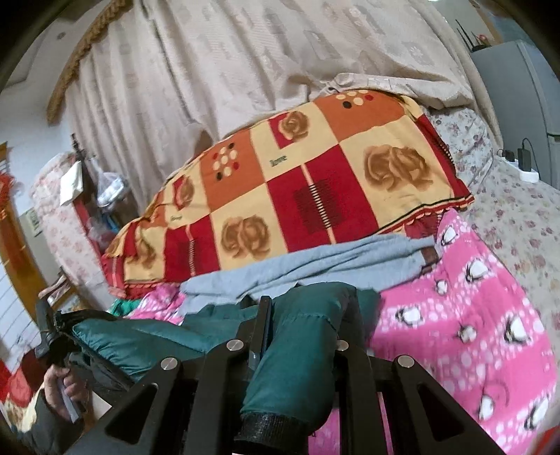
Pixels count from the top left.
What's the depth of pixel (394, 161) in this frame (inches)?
19.7

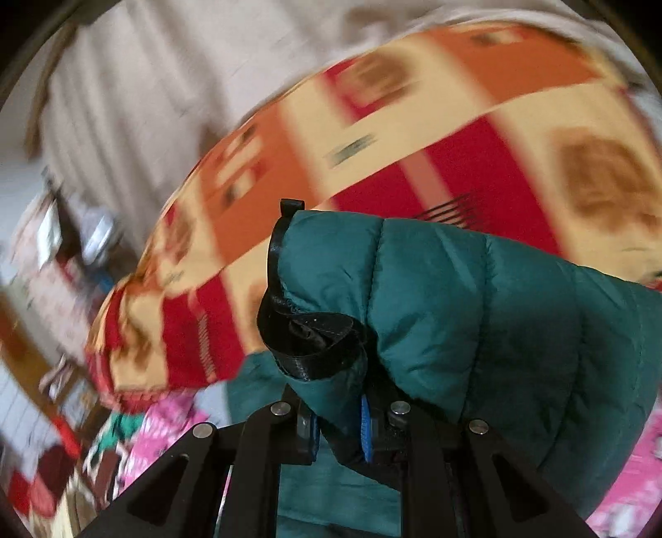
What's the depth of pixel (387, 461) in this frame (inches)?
2.7

